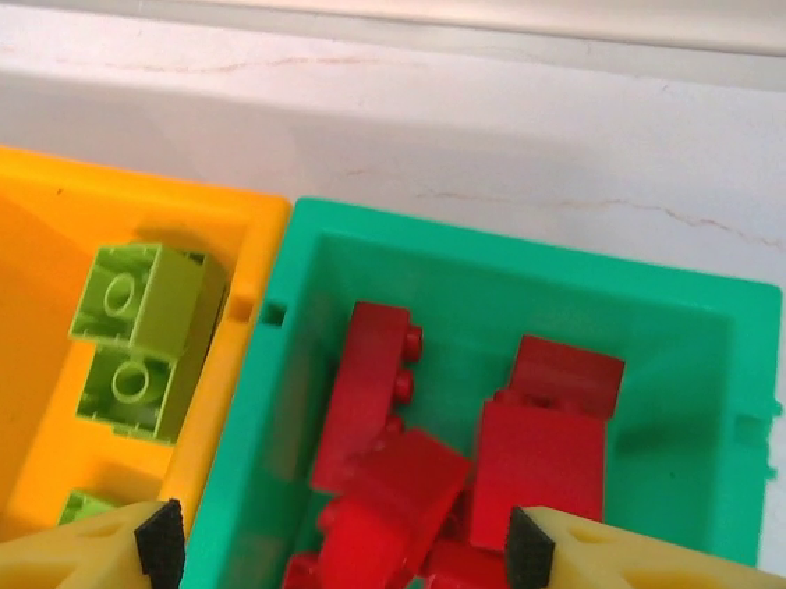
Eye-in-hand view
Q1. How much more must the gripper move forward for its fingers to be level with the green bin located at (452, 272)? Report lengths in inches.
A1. Looks like 2.8 in.

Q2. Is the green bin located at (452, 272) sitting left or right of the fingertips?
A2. Right.

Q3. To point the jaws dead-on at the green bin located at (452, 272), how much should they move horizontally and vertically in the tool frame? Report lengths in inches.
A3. It's 1.1 in to the right and 0.8 in up in the gripper's frame.

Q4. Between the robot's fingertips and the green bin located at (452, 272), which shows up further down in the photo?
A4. In the photo, the robot's fingertips appear further down.

